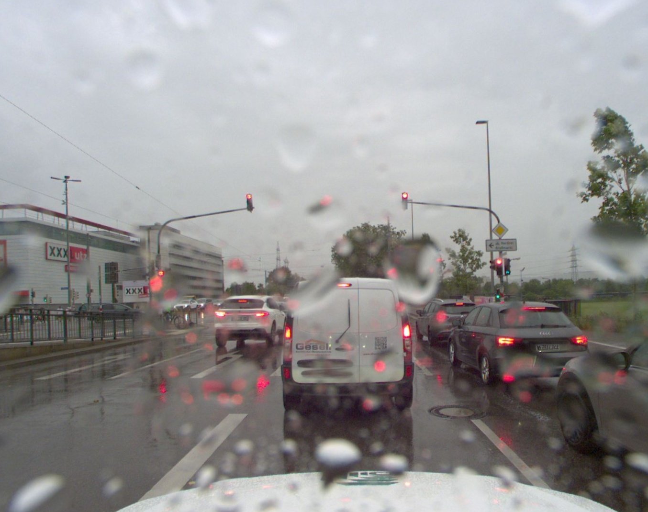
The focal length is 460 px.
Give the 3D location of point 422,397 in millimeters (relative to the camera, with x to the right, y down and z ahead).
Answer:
(1274, 1770, 5659)

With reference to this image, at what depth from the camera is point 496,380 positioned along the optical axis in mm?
7104

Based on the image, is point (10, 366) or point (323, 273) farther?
point (10, 366)

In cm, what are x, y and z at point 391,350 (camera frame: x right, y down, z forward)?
(88, 118, 575)

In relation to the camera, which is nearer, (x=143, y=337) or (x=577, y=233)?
(x=143, y=337)

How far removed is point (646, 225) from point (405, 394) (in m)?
15.3

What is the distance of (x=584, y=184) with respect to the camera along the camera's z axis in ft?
55.4

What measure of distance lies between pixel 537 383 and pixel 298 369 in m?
3.82

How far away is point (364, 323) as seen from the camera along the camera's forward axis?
5.82 metres

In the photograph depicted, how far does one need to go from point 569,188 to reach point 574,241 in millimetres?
2488

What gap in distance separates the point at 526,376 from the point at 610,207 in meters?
12.7

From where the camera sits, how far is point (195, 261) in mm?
14372

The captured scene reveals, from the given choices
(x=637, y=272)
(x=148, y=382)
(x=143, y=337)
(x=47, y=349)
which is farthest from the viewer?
(x=148, y=382)

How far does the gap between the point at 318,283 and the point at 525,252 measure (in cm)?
1916

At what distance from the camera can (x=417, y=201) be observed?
23524mm

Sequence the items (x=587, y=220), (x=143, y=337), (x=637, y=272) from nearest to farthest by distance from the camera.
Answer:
(x=637, y=272) → (x=143, y=337) → (x=587, y=220)

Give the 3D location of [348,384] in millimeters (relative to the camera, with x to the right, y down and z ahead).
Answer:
(335, 1586, 5693)

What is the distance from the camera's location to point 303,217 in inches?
235

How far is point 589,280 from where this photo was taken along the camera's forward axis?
20921 mm

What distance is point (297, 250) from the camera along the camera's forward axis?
19.5ft

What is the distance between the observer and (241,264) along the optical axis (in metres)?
14.6

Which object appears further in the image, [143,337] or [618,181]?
[143,337]

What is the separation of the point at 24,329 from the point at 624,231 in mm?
18919
